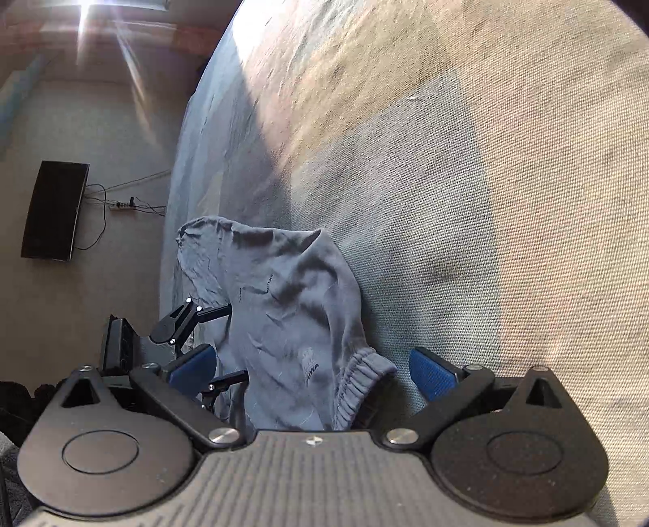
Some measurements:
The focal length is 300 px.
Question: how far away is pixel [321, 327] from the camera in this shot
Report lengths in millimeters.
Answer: The depth is 211mm.

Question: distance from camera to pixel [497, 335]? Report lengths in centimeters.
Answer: That's 10.6cm.

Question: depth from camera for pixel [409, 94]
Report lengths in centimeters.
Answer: About 14.9cm.

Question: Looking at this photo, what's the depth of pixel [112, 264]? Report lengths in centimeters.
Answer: It's 180.9cm away.

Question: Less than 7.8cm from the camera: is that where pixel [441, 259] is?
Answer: No.

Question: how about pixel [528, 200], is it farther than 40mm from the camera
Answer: Yes.

